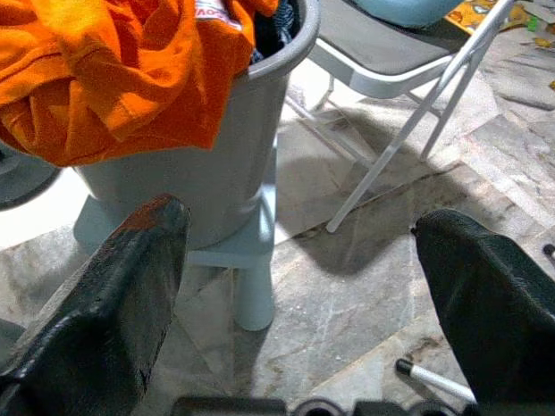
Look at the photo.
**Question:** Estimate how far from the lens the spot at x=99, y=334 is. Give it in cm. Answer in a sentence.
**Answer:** The spot at x=99, y=334 has a depth from the camera of 5.8 centimeters.

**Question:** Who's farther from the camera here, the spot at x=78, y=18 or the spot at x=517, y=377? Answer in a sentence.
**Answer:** Of the spot at x=78, y=18 and the spot at x=517, y=377, the one sitting further away is the spot at x=78, y=18.

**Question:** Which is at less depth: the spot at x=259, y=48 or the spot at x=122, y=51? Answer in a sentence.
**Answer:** Of the spot at x=259, y=48 and the spot at x=122, y=51, the camera is closer to the spot at x=122, y=51.

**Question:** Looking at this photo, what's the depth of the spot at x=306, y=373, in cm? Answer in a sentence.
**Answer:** The z-distance from the camera to the spot at x=306, y=373 is 73.4 centimeters.

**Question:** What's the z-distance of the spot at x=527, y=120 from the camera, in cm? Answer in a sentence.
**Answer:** The estimated depth of the spot at x=527, y=120 from the camera is 128.6 centimeters.

